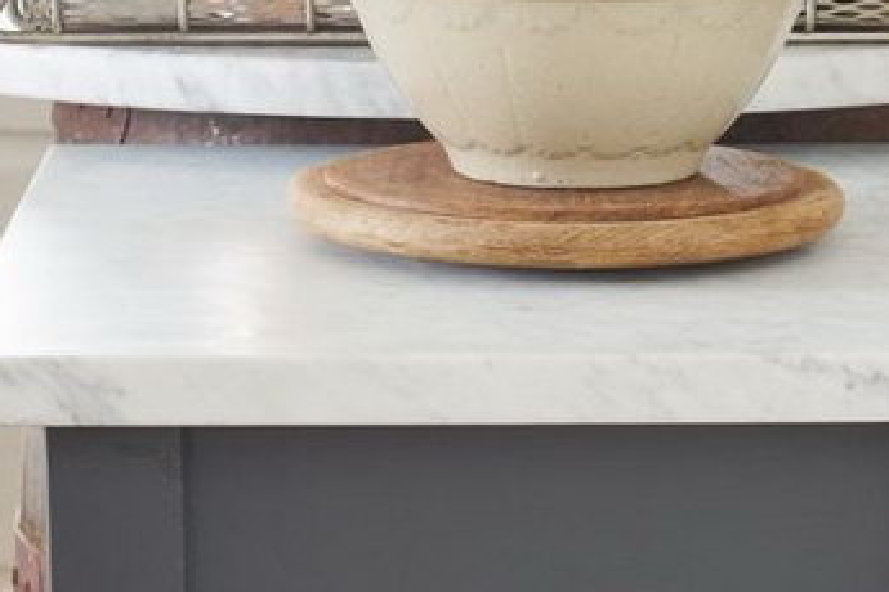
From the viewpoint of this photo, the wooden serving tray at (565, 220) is 2.0 metres away.
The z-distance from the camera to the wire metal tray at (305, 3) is 2.3 metres.
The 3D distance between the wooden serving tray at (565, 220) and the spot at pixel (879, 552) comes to 0.2 metres.
